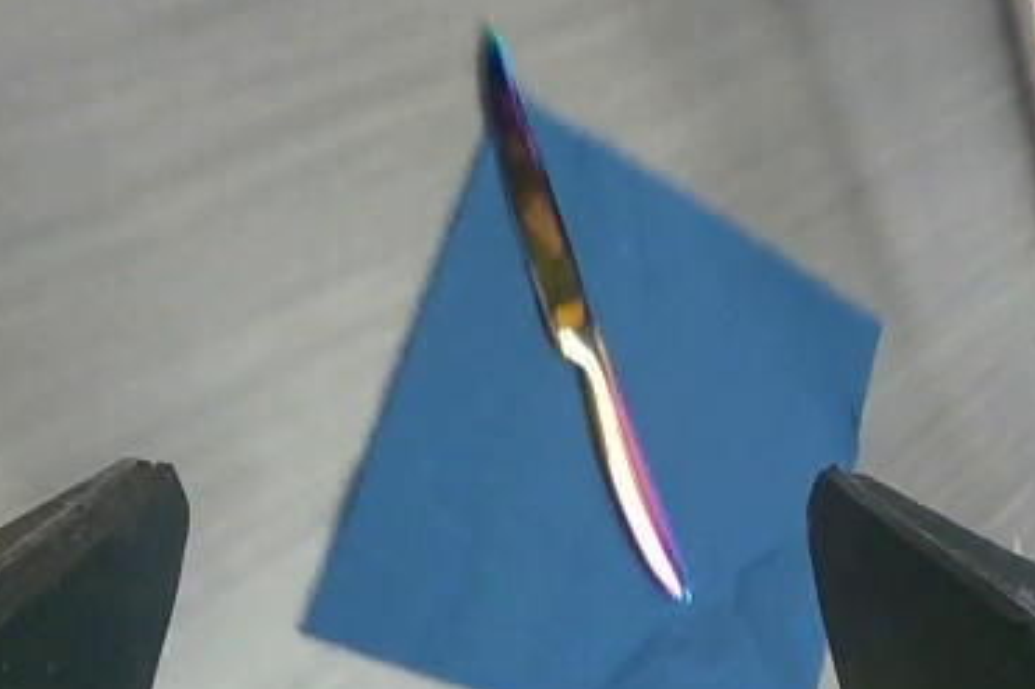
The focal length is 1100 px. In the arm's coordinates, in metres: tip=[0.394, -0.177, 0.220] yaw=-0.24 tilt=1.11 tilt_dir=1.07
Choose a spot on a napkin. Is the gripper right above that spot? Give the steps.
Napkin: pixel (481, 570)
Spot straight below the gripper: (181, 518)
Error right in the image ≈ 0.100 m
Error up in the image ≈ -0.017 m
Image right, in the arm's axes = (cos(yaw), sin(yaw)) = (cos(-0.24), sin(-0.24)) = (0.971, -0.238)
Image up, in the arm's axes = (-sin(yaw), cos(yaw)) = (0.238, 0.971)
Move = error right * image right + error up * image up = 0.100 * (0.971, -0.238) + (-0.017) * (0.238, 0.971) = (0.093, -0.040) m
New position = tip + move = (0.394, -0.177) + (0.093, -0.040) = (0.487, -0.217) m
Length of the move = sqrt(0.093^2 + (-0.040)^2) = 0.101 m
Lined up (within 0.02 m)? 0.101 >= 0.02, so no
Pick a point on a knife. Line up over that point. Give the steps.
Knife: pixel (556, 277)
Spot straight below the gripper: (181, 518)
Error right in the image ≈ 0.125 m
Error up in the image ≈ 0.085 m
Image right, in the arm's axes = (cos(yaw), sin(yaw)) = (cos(-0.24), sin(-0.24)) = (0.971, -0.238)
Image up, in the arm's axes = (-sin(yaw), cos(yaw)) = (0.238, 0.971)
Move = error right * image right + error up * image up = 0.125 * (0.971, -0.238) + 0.085 * (0.238, 0.971) = (0.142, 0.053) m
New position = tip + move = (0.394, -0.177) + (0.142, 0.053) = (0.536, -0.124) m
Length of the move = sqrt(0.142^2 + 0.053^2) = 0.152 m
Lined up before the move (within 0.02 m)? 0.152 >= 0.02, so no
